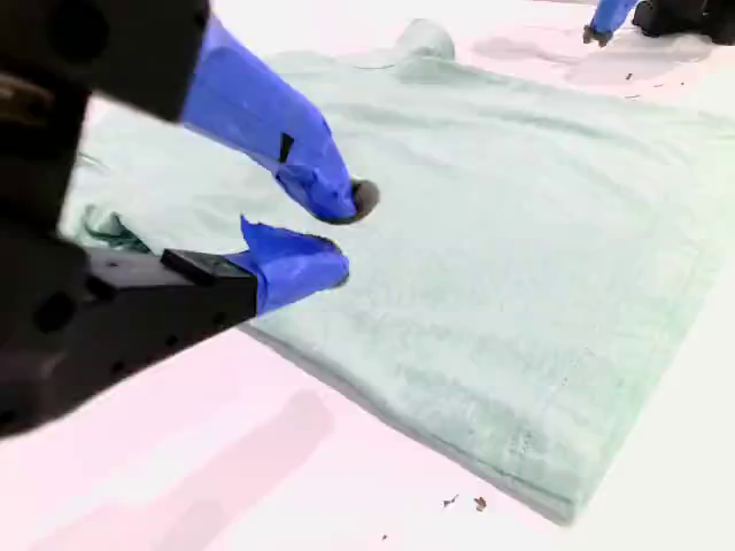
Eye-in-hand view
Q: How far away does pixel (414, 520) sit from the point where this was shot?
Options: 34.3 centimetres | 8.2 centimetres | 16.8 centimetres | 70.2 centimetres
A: 16.8 centimetres
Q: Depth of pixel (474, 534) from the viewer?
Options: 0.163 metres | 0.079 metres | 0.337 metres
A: 0.163 metres
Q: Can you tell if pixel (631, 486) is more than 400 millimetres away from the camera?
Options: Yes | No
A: No
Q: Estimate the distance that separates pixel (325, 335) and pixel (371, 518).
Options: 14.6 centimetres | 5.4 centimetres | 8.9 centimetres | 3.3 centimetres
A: 8.9 centimetres
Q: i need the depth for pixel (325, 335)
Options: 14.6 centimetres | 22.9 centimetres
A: 22.9 centimetres
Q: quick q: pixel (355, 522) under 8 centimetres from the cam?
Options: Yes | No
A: No
